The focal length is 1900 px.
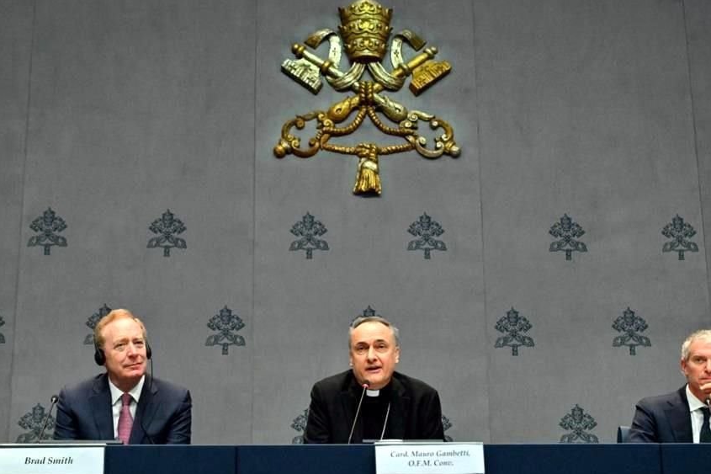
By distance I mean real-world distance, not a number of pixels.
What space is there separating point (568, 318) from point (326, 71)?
1.92 m

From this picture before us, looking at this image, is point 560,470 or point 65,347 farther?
point 65,347

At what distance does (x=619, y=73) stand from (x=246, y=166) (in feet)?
7.25

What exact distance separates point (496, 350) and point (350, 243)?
0.98 metres

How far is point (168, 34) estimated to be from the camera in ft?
34.9

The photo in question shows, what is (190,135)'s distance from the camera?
10418mm

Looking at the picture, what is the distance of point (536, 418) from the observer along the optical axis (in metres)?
9.92

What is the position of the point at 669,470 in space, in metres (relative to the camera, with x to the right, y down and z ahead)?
(0.86, 0.64, 5.23)

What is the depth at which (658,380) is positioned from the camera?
10055 mm

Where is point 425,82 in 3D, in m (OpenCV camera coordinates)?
(0.39, -0.86, 10.57)

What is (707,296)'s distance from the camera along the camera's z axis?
10.3 m

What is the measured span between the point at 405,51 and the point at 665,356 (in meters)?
2.25

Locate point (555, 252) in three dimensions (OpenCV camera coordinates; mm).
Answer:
(1089, 87, 10332)

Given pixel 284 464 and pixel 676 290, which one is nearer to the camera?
pixel 284 464

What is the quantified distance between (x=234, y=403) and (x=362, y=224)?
4.09ft

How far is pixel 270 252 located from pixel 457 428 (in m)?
1.38

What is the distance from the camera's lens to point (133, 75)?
10.5 metres

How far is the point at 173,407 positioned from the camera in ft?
24.4

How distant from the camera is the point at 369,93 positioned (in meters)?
10.5

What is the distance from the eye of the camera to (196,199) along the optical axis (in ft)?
33.7
